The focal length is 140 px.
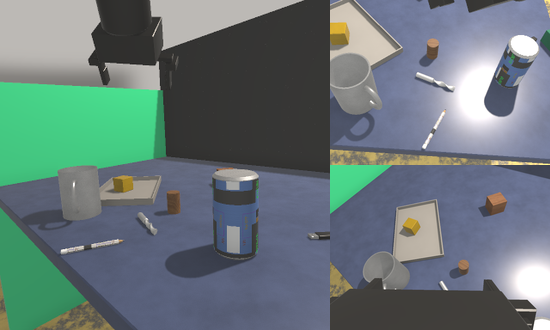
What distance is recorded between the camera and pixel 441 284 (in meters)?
0.388

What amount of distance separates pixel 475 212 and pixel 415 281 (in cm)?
32.7

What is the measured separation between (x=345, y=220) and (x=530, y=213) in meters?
0.753

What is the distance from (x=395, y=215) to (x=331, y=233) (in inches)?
11.43

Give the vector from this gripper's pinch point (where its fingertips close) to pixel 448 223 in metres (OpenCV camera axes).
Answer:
(0.039, -0.128, 0.369)

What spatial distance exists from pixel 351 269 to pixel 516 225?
591 mm

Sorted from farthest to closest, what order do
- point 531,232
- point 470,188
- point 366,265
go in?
point 470,188 > point 531,232 > point 366,265

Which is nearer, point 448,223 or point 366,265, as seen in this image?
point 366,265

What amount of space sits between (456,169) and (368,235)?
1.655ft

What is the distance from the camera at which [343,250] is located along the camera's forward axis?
52.4cm

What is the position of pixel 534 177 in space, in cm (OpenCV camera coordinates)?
(38.2, -28.3, 54.5)

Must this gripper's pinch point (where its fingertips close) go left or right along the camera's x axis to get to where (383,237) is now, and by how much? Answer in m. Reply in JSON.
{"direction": "left", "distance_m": 0.208}

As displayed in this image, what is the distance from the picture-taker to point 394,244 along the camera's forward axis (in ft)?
1.569

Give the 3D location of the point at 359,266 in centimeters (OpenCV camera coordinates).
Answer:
(-28.5, 6.7, 47.8)

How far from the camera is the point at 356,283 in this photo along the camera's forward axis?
44.8 centimetres

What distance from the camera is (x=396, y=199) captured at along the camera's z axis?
619mm

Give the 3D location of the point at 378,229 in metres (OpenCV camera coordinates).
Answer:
(-0.248, -0.070, 0.547)

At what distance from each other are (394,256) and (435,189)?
0.354 meters

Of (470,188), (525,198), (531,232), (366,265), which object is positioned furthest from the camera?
(470,188)

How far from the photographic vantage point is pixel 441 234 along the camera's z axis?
46.7cm

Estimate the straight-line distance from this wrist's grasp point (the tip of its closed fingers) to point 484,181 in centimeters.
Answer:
58.1

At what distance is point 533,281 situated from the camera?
0.364 metres

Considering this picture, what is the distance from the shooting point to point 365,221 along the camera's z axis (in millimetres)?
585

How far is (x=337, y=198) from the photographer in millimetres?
643

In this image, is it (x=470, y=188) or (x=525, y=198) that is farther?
(x=470, y=188)

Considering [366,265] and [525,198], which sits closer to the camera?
[366,265]
